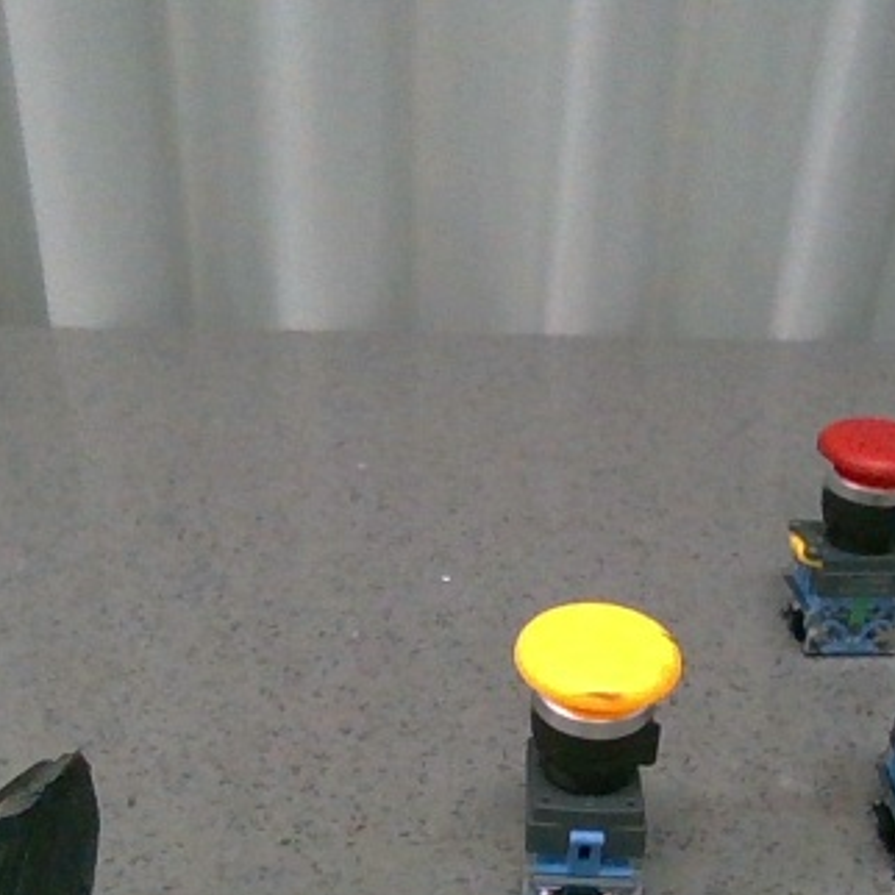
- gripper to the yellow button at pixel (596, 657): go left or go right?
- I'm going with right.
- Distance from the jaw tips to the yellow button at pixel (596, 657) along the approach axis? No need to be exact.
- 0.13 metres forward.
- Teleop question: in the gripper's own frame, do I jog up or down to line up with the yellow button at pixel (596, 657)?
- Move down.
